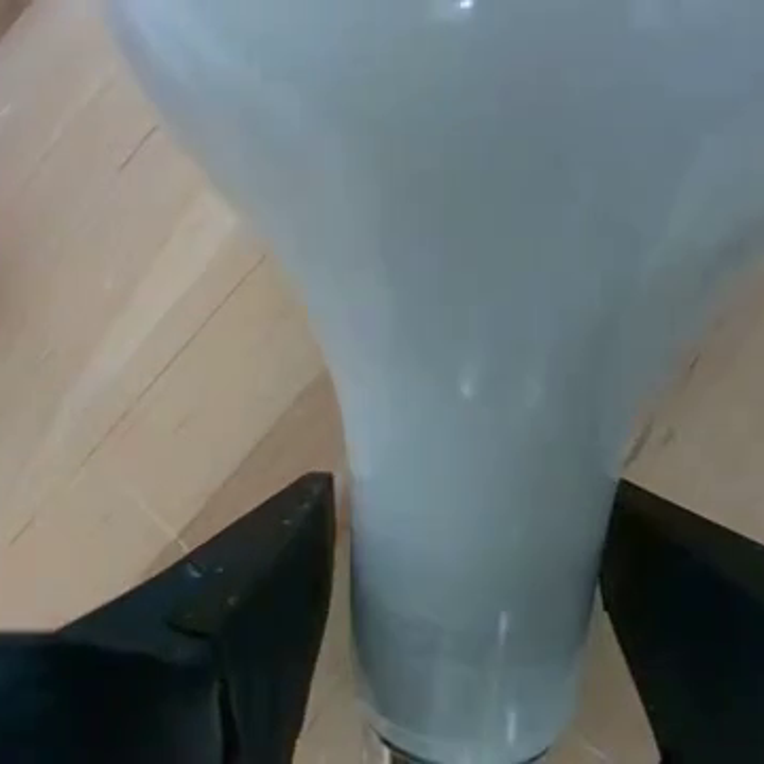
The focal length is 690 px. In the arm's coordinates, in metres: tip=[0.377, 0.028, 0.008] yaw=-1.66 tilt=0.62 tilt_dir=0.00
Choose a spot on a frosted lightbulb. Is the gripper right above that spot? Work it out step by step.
Frosted lightbulb: at (514, 298)
Going straight down, the gripper lands at: (445, 505)
Gap right in the image ≈ 0.008 m
Gap up in the image ≈ 0.022 m
Image right, in the arm's axes = (cos(yaw), sin(yaw)) = (cos(-1.66), sin(-1.66)) = (-0.089, -0.996)
Image up, in the arm's axes = (-sin(yaw), cos(yaw)) = (0.996, -0.089)
Move = gap right * image right + gap up * image up = 0.008 * (-0.089, -0.996) + 0.022 * (0.996, -0.089) = (0.021, -0.010) m
Target = tip + move = (0.377, 0.028) + (0.021, -0.010) = (0.398, 0.018) m
Length of the move = sqrt(0.021^2 + (-0.010)^2) = 0.023 m
Lined up (within 0.02 m)? 0.023 >= 0.02, so no
